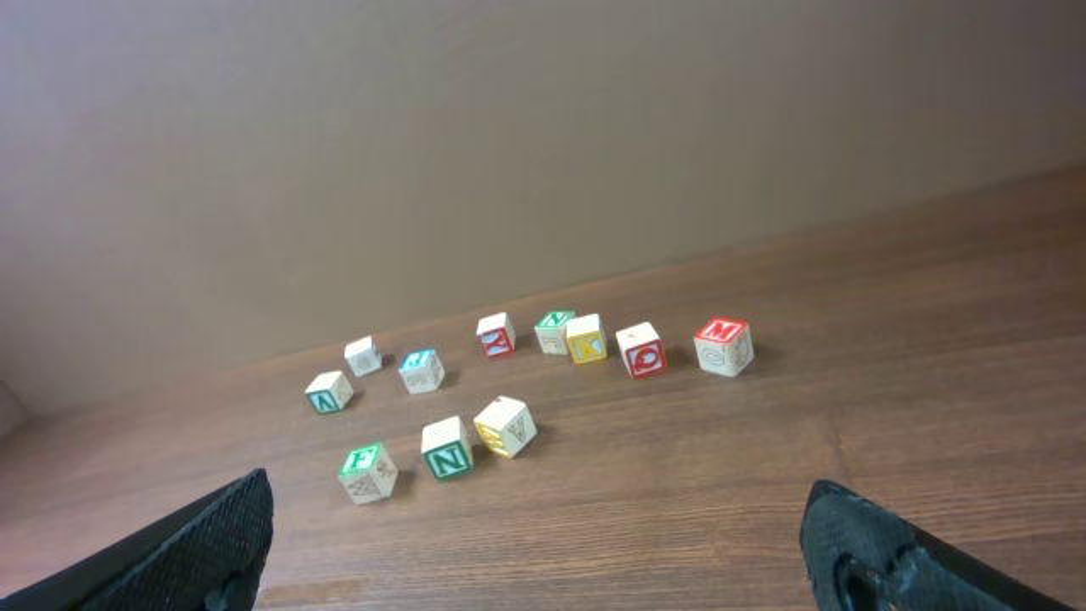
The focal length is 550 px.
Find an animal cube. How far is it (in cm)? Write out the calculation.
Location: (503, 421)
Endpoints: (487, 406), (525, 445)
Size in the image = √((525 - 487)² + (445 - 406)²) = 54 px
Physical size ≈ 4.0 cm
Depth = focal length · physical size / size in the image = 550 · 4.0 / 54 = 40.7 cm
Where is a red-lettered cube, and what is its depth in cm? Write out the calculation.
Location: (638, 340)
Endpoints: (633, 326), (649, 374)
Size in the image = √((649 - 633)² + (374 - 326)²) = 51 px
Physical size ≈ 4.1 cm
Depth = focal length · physical size / size in the image = 550 · 4.1 / 51 = 44.2 cm
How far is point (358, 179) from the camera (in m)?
0.620
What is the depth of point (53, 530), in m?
0.531
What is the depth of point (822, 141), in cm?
53.9
